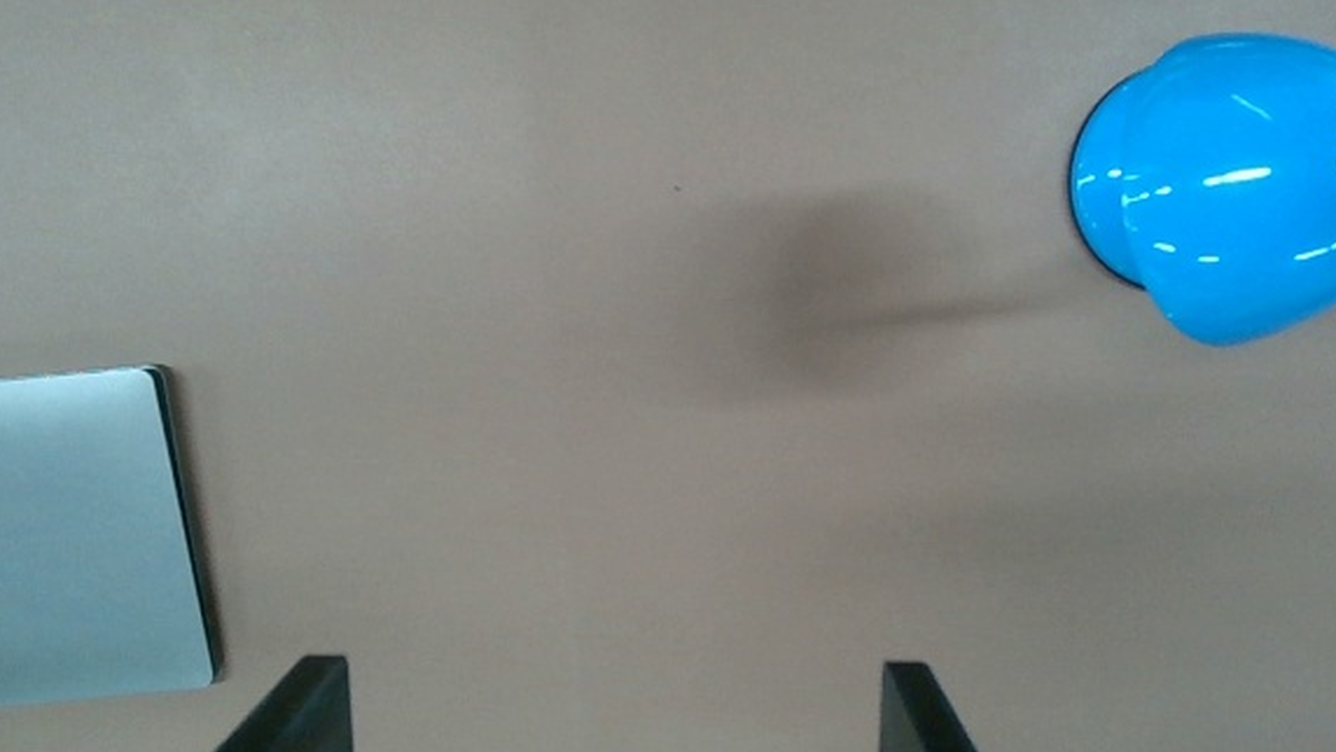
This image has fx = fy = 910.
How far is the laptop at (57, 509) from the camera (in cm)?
59.6
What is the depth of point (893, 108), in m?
0.549
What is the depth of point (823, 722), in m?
0.599
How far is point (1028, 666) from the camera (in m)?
0.596
